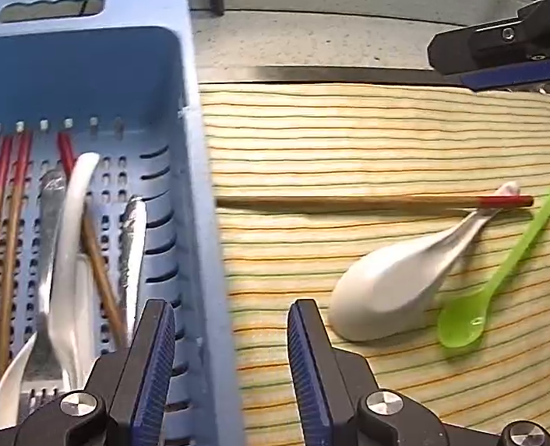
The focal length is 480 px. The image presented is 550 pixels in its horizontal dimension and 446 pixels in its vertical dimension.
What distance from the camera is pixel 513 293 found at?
0.832ft

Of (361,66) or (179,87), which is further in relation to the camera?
(361,66)

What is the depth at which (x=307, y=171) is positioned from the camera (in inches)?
10.85

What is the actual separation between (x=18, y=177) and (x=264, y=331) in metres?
0.17

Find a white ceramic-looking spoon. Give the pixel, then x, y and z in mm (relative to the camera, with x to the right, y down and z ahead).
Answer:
(396, 281), at (57, 28, 218)

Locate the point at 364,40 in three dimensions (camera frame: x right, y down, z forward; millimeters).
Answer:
(90, -177, 438)

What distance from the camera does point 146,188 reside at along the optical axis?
277 mm

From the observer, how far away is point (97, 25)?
250mm

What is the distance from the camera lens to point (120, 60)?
0.27m

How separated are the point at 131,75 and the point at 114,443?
0.819ft

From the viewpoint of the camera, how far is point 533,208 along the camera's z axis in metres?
0.29

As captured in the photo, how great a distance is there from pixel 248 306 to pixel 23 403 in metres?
0.11

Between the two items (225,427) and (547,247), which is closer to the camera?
(225,427)

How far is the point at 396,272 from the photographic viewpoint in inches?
8.61

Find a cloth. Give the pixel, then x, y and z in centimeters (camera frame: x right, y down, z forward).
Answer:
(396,133), at (8.3, -5.9, 31.0)

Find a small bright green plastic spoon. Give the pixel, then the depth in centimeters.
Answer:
[465, 319], 23.1 centimeters

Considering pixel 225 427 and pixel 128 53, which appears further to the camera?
pixel 128 53

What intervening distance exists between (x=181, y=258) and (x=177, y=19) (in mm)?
144

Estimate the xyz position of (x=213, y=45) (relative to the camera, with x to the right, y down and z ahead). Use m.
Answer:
(-0.052, -0.154, 0.391)

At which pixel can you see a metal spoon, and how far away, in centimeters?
(133,242), 25.5 centimeters

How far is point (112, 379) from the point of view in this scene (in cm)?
8.9

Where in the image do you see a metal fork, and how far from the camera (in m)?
[47,296], 0.215 m
